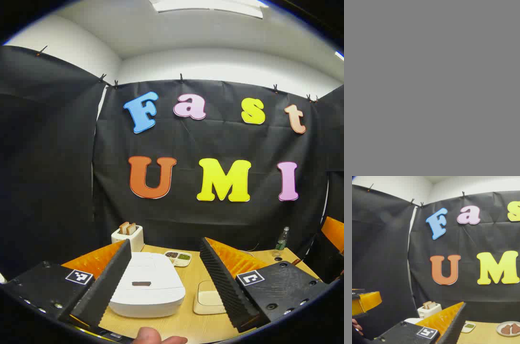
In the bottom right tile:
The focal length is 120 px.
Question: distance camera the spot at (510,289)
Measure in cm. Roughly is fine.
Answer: 76 centimetres

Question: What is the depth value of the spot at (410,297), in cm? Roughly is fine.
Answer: 111 centimetres

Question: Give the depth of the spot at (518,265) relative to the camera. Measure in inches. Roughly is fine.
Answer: 30 inches

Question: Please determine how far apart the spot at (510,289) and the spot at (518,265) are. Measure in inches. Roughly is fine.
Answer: 10 inches

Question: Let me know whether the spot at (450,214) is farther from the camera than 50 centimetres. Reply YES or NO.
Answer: YES

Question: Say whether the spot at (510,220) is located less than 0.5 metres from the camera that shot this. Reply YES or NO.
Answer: NO

